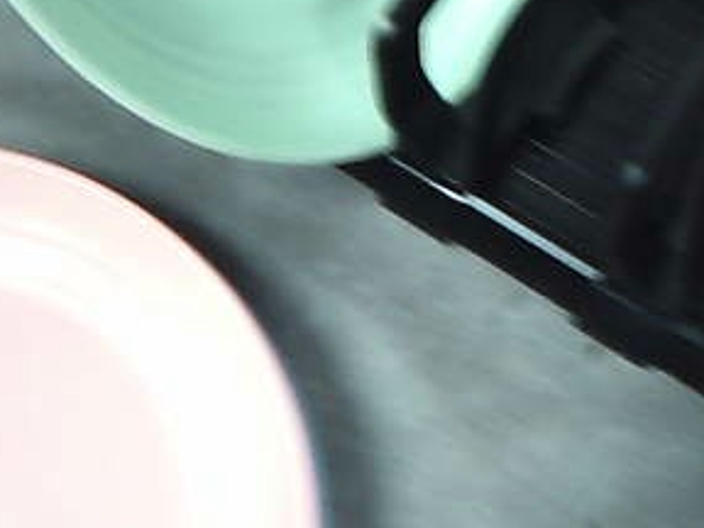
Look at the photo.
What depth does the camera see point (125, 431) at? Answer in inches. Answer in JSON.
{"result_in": 11}
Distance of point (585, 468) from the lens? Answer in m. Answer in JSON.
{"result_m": 0.28}
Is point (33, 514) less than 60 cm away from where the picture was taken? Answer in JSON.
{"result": true}
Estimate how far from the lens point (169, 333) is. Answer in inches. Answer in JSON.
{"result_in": 11}
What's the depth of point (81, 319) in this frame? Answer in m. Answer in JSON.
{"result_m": 0.29}
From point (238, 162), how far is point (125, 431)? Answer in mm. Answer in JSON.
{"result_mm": 84}
